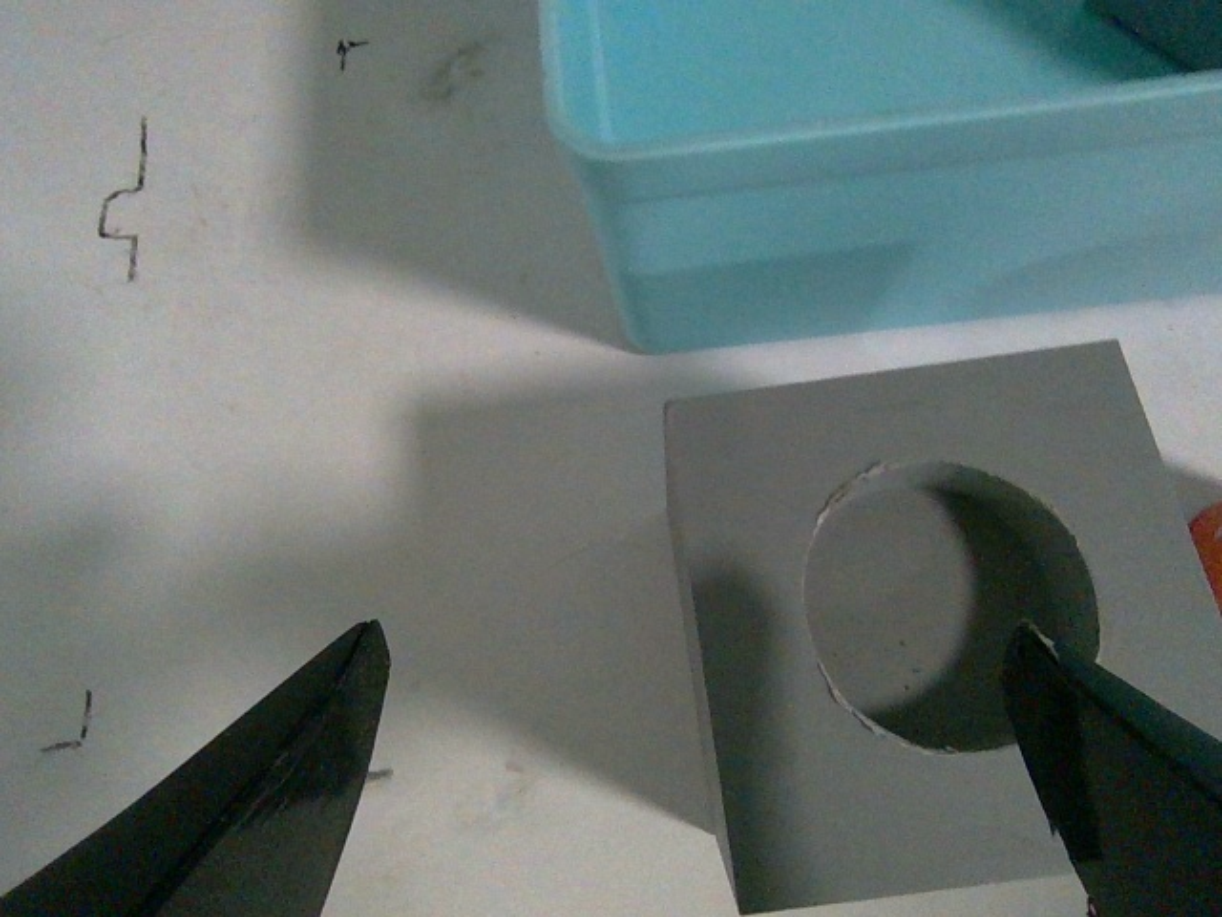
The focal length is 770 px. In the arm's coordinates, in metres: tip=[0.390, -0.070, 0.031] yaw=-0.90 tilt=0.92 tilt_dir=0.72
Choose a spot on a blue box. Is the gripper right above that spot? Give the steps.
Blue box: at (860, 172)
Going straight down, the gripper lands at: (665, 709)
Gap right in the picture ≈ 0.039 m
Gap up in the picture ≈ 0.092 m
Picture right, in the arm's axes = (cos(yaw), sin(yaw)) = (cos(-0.90), sin(-0.90)) = (0.622, -0.783)
Picture up, in the arm's axes = (-sin(yaw), cos(yaw)) = (0.783, 0.622)
Move = gap right × picture right + gap up × picture up = 0.039 × (0.622, -0.783) + 0.092 × (0.783, 0.622) = (0.096, 0.027) m
Goal = tip + move = (0.390, -0.070) + (0.096, 0.027) = (0.486, -0.043) m
Length of the move = √(0.096² + 0.027²) = 0.100 m
Lined up (within 0.02 m)? 0.100 ≥ 0.02, so no
